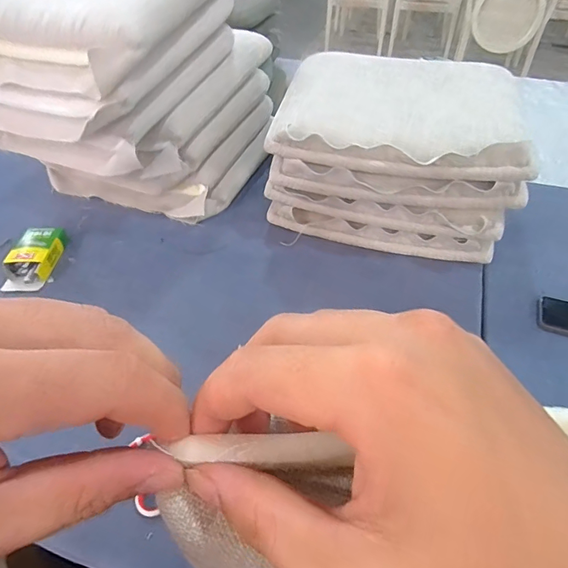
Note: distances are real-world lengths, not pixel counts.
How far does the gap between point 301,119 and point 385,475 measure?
726mm

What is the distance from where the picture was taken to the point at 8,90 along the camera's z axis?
0.79 metres

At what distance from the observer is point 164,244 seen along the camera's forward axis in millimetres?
900

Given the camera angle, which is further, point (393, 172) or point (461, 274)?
point (461, 274)

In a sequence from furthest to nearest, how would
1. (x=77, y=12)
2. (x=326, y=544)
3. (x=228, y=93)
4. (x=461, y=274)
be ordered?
(x=228, y=93), (x=461, y=274), (x=77, y=12), (x=326, y=544)

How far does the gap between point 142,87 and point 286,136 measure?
10.01 inches

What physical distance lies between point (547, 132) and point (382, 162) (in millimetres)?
1313

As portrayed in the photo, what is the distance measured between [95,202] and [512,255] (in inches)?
37.07

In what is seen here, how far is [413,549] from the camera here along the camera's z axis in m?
0.11

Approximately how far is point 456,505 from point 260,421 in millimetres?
85

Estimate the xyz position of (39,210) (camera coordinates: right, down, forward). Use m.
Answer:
(-0.572, -0.173, 1.004)

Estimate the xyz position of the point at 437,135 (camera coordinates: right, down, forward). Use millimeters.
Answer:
(254, -246, 708)

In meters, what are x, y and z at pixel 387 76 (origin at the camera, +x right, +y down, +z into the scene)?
(0.211, -0.422, 0.872)

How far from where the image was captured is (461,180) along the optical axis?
0.72m

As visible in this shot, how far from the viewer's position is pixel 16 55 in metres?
0.76

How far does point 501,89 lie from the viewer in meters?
0.83

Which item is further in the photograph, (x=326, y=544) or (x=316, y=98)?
(x=316, y=98)

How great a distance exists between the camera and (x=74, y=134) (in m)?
0.75

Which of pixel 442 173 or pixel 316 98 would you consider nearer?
pixel 442 173

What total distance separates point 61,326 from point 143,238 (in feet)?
2.67

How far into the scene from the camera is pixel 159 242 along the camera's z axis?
90.2 cm

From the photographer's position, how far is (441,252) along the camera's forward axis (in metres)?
0.83

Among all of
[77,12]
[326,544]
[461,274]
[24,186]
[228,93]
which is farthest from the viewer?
[24,186]
